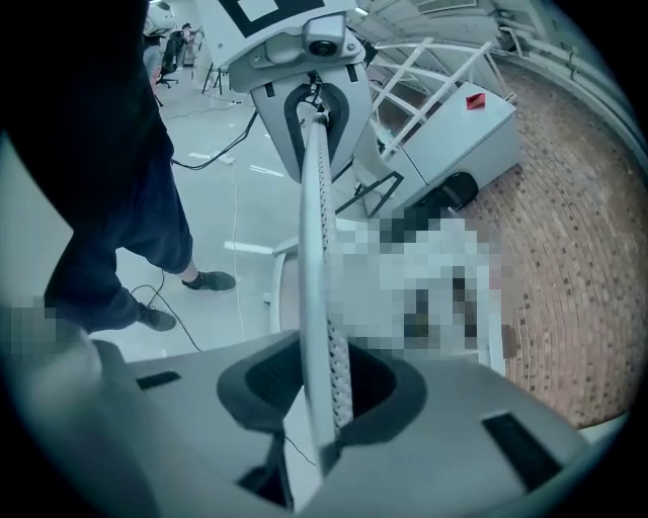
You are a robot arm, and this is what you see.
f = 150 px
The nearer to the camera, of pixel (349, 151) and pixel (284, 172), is pixel (349, 151).
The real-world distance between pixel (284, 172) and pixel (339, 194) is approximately fifty-seven centimetres.
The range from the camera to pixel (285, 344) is eight centimetres.
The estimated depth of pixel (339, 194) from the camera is one hundred forty-six centimetres.
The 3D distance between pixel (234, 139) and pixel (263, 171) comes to fifty-nine centimetres.
